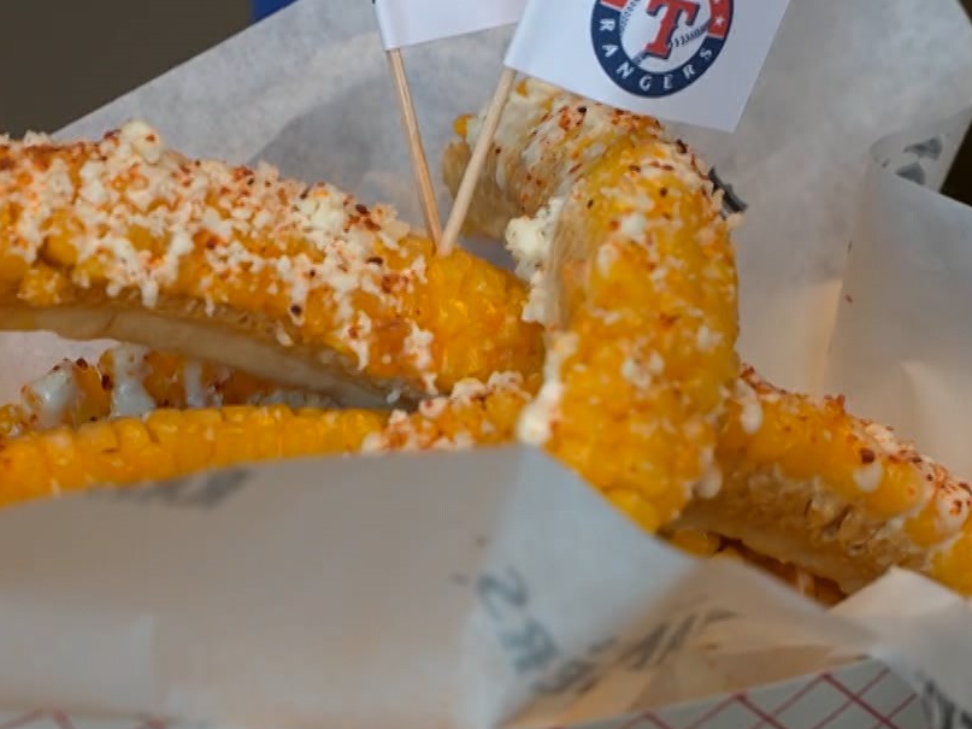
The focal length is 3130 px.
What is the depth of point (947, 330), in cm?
54.6
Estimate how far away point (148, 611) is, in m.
0.393
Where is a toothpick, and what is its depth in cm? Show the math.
Location: (478, 162)
Edge pixels: (443, 254), (511, 69)
Size in the image = √((511 − 443)² + (254 − 69)²) = 197 px
Actual size ≈ 3.2 cm
Distance = focal length × actual size / size in the image = 3130 × 3.2 / 197 = 50.8 cm
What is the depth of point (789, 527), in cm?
47.6
